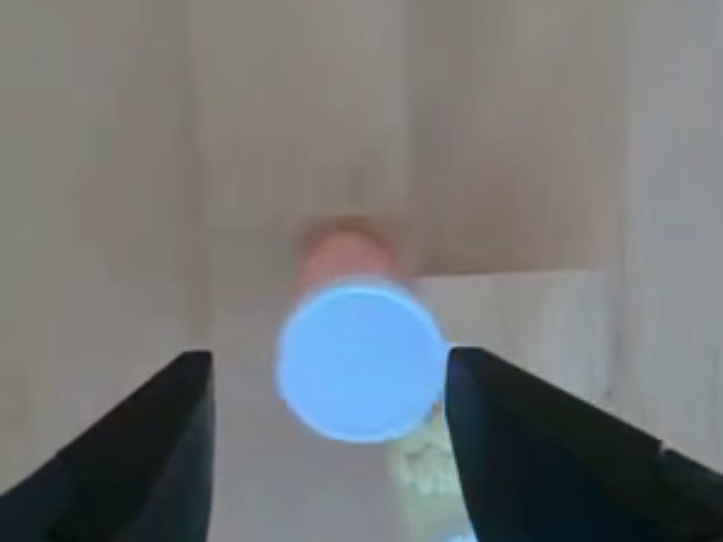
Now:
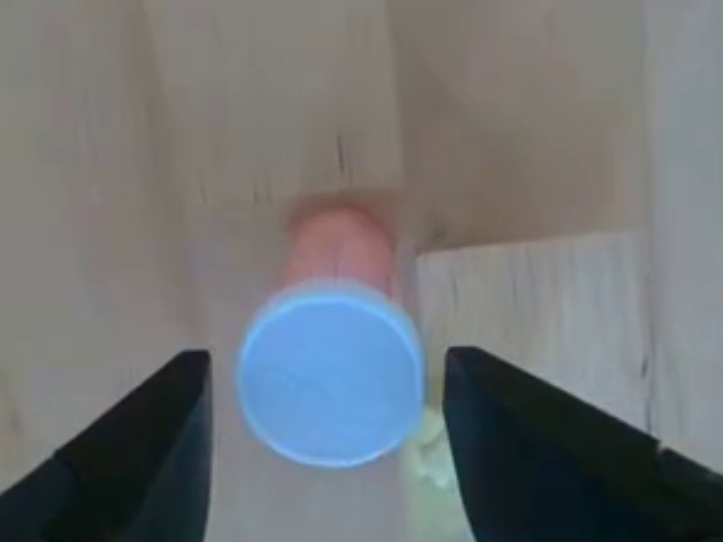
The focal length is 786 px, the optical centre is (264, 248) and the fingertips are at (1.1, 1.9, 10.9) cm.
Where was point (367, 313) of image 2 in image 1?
[398, 304]
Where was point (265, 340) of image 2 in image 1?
[304, 326]
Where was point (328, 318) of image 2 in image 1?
[363, 307]
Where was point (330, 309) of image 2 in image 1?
[365, 299]
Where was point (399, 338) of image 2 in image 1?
[425, 328]
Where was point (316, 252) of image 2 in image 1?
[330, 265]
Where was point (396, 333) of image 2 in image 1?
[423, 324]
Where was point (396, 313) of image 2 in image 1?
[422, 308]
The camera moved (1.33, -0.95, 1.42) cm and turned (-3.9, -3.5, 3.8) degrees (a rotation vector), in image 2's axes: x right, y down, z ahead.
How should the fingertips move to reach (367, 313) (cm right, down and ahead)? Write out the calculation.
In image 1: (398, 304)
Lens distortion: small
With the camera's turn undone = (398, 304) rotated by (3.9, 3.5, -3.8) degrees = (449, 240)
Parallax in x = 449 - 367 = 82 px
Pixels from centre = 449 - 264 = 185 px
Depth = (focal length · move right - pixels from centre · move ahead) / parallax = (786 · 1.33 - 185 · 1.42) / 82 = (1045.38 - 262.7) / 82 = 782.68 / 82 = 9.5 cm
Right of the camera = (x - centre x) · depth / focal length = (367 - 264) · 9.5 / 786 = 1.2 cm
Down from the camera = (y - centre y) · depth / focal length = (313 - 248) · 9.5 / 786 = 0.8 cm
From the fingertips = (right, down, depth) - fingertips = (1.2, 0.8, 9.5) - (1.1, 1.9, 10.9) = (0.1, -1.1, -1.4) cm
Between the fingers? maybe
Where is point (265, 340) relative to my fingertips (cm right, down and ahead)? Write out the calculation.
In image 1: (304, 326)
Lens distortion: small
With the camera's turn undone = (304, 326) rotated by (3.9, 3.5, -3.8) degrees = (355, 268)
Parallax in x = 355 - 265 = 90 px
Pixels from centre = 355 - 264 = 91 px
Depth = (focal length · move right - pixels from centre · move ahead) / parallax = (786 · 1.33 - 91 · 1.42) / 90 = (1045.38 - 129.22) / 90 = 916.16 / 90 = 10.2 cm
Right of the camera = (x - centre x) · depth / focal length = (265 - 264) · 10.2 / 786 = 0.0 cm
Down from the camera = (y - centre y) · depth / focal length = (340 - 248) · 10.2 / 786 = 1.2 cm
From the fingertips = (right, down, depth) - fingertips = (0.0, 1.2, 10.2) - (1.1, 1.9, 10.9) = (-1.1, -0.7, -0.7) cm
Between the fingers? yes
